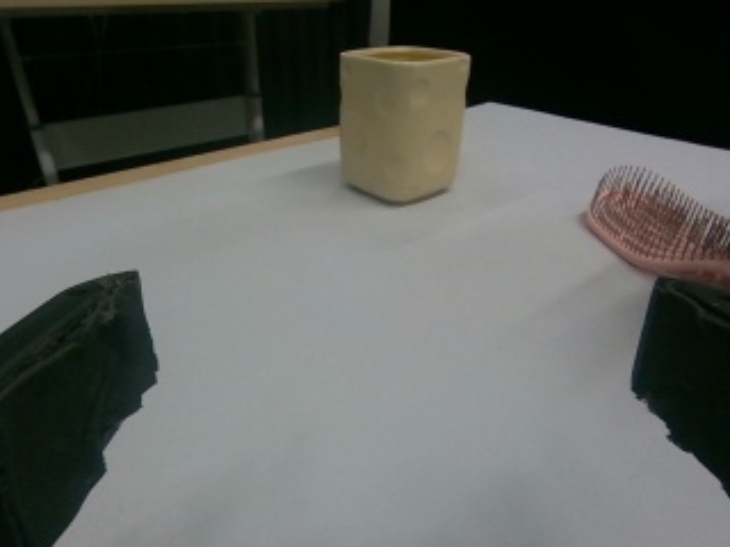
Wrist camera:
> Is the cup at (402, 80) narrow enough for a 5 centimeters grip?
no
> On the image's horizontal axis, does the pink hairbrush at (680, 242) fall left or right of the cup at (402, 80)?
right
> Quick one: in the image, is the cup at (402, 80) down or up from the pink hairbrush at (680, 242)?
up
